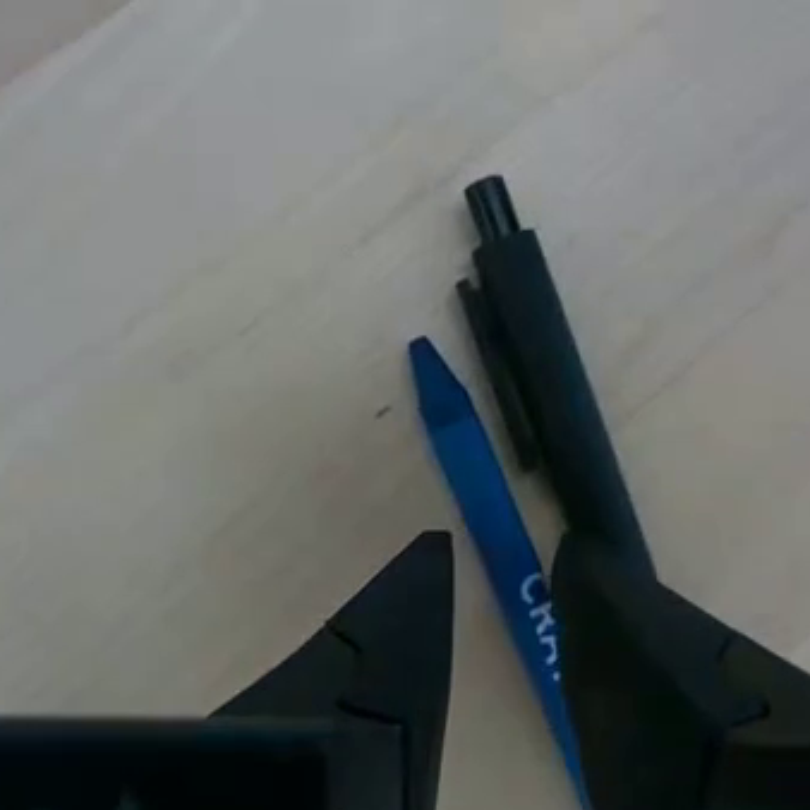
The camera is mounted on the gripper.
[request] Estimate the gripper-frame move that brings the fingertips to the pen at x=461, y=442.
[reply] Left by 0.6 centimetres, up by 1.7 centimetres and forward by 0.9 centimetres.
